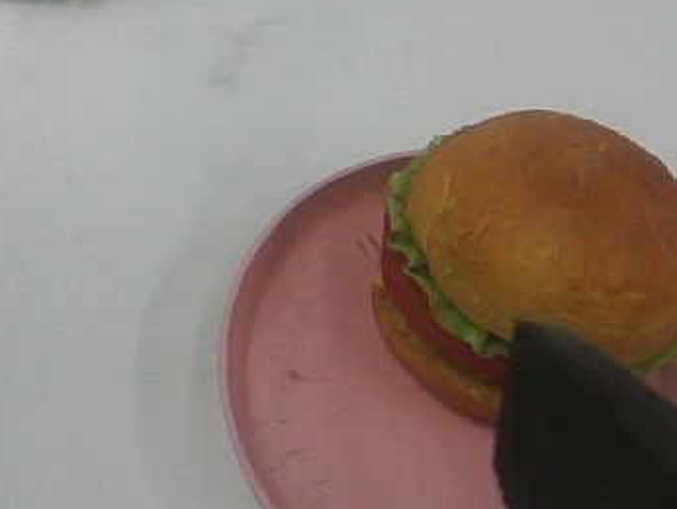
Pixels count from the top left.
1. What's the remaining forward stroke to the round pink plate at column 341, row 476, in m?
0.196
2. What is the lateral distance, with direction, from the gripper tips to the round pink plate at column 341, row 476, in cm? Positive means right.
4.8
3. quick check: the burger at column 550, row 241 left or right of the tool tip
right
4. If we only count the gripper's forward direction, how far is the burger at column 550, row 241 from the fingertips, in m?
0.187
